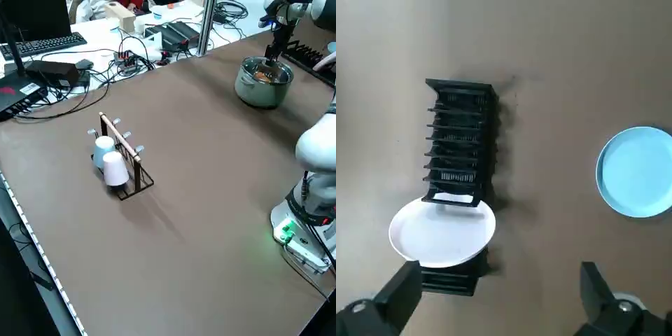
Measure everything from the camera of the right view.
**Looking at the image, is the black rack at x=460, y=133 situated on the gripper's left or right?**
left

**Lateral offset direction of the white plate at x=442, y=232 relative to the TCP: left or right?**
left

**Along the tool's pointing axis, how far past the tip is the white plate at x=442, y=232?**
~33.2 cm

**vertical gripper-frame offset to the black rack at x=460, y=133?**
up: 7.9 cm

